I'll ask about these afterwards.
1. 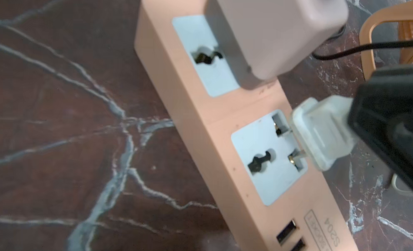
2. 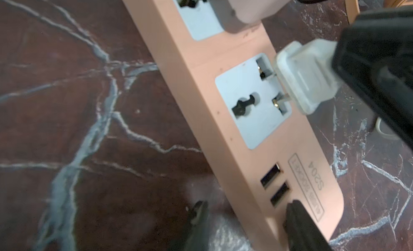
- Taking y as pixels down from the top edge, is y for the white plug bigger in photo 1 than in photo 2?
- yes
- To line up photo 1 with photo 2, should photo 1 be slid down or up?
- up
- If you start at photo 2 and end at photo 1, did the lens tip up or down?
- up
